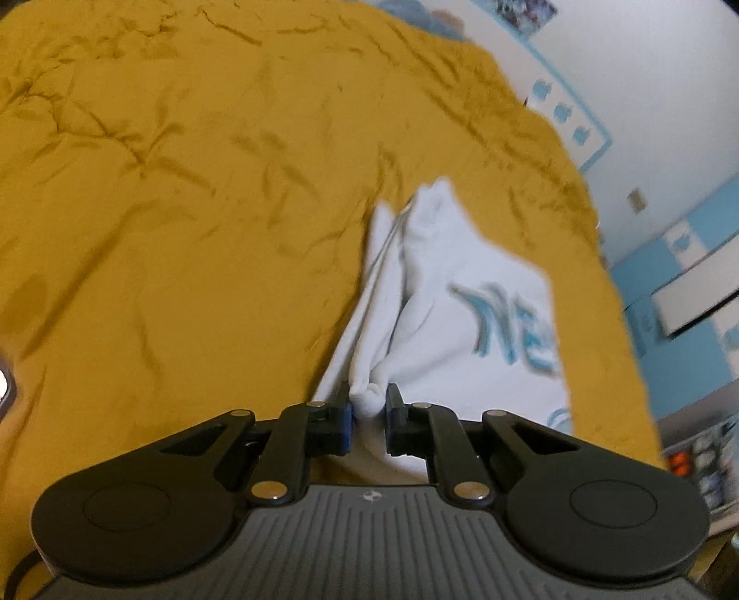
At what distance from the camera does the point at column 232, row 270 appear?
[a] 0.37 metres [b] 0.18 metres
[b] 0.18 metres

Order the point at column 119, row 180 and the point at column 512, row 194 by distance to the camera: which is closest?
[a] the point at column 119, row 180 [b] the point at column 512, row 194
[a] the point at column 119, row 180

Any idea how far the point at column 555, row 508 is from the point at column 125, row 123?
[a] 0.29 metres [b] 0.61 metres [c] 0.07 metres [d] 0.14 metres
[a] 0.29 metres

When you look at this picture and think about how far things are from the camera, which would you say is nearer, the point at column 125, row 123 or the point at column 374, row 72?
[a] the point at column 125, row 123 [b] the point at column 374, row 72
[a] the point at column 125, row 123

For this image, is the point at column 222, row 251 less than 0.32 metres away from the camera?
[a] No [b] Yes
[b] Yes

I'm wondering how far the point at column 232, row 270 is from the point at column 512, row 194.
[a] 1.30 metres [b] 0.66 metres
[b] 0.66 metres

